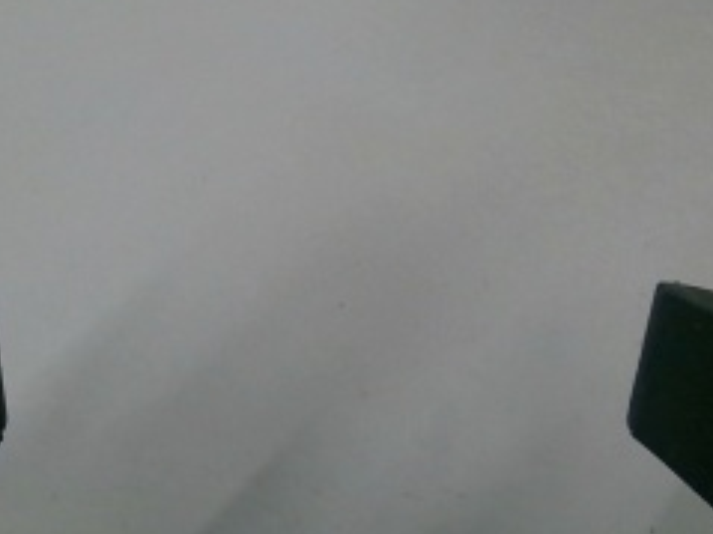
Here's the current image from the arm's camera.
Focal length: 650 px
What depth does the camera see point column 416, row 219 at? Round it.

around 7 in

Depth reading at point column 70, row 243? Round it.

around 7 in

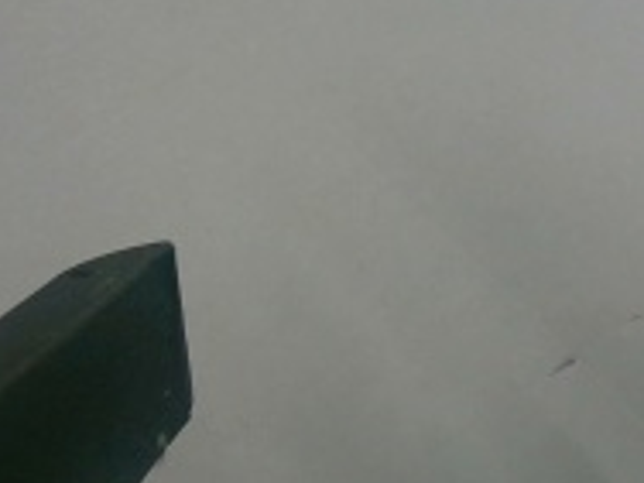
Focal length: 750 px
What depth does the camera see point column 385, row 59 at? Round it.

around 8 in

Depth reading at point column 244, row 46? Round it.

around 8 in

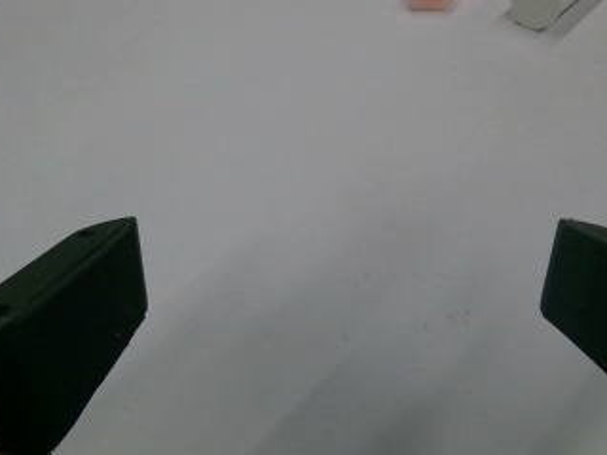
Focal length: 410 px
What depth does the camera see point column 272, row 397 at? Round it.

around 6 in

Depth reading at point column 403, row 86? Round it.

around 8 in

